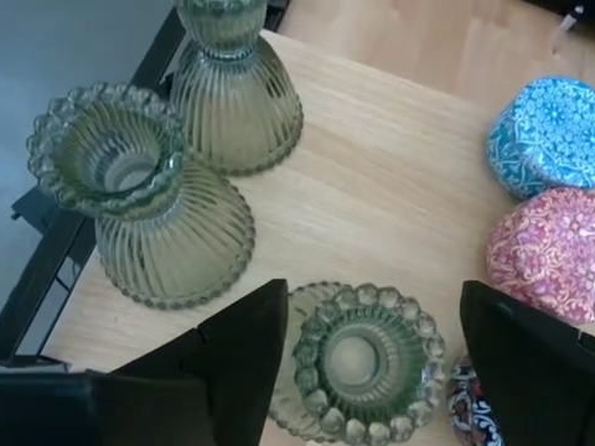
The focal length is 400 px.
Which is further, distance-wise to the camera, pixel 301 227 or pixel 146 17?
pixel 146 17

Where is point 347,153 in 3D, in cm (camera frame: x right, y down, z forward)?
(2.7, -3.7, 21.4)

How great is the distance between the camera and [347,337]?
4.08 inches

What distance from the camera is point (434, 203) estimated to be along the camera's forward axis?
0.208 meters

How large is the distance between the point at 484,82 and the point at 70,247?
41.7 cm

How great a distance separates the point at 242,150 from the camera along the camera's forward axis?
0.195 metres

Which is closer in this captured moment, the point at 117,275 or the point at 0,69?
the point at 117,275

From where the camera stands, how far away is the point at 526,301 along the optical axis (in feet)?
0.551

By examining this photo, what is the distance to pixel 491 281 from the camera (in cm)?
18.7

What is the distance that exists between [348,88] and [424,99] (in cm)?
4.5

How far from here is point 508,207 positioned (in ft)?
0.691

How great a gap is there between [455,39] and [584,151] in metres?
0.304

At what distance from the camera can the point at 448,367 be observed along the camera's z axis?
0.182 metres

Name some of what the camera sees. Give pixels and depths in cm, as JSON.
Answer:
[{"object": "blue round holder", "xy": [557, 134], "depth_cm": 18.2}, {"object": "pink round holder", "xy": [564, 253], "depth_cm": 16.3}, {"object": "olive-green bell-shaped holder", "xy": [367, 363], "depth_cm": 10.4}]

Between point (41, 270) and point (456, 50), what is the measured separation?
17.06 inches

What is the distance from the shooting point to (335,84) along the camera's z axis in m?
0.227

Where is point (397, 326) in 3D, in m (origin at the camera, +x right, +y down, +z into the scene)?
(0.026, 0.027, 0.102)

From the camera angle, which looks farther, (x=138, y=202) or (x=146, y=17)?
(x=146, y=17)
